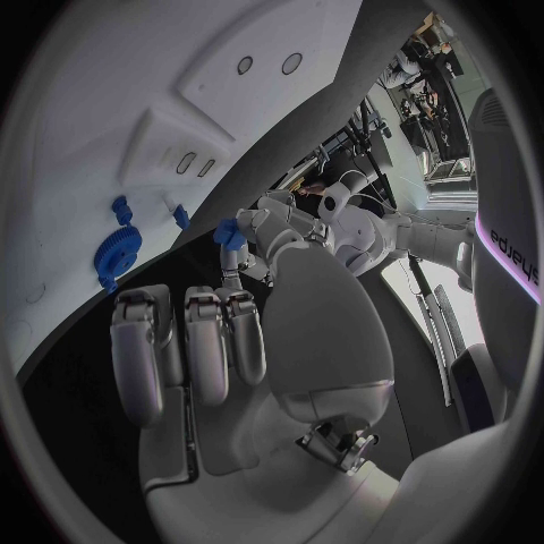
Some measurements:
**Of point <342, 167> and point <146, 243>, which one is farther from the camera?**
Point <342, 167>

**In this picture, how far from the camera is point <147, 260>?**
0.226 m

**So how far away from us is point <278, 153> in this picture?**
0.328 m

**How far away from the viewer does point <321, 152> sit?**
1.211 m

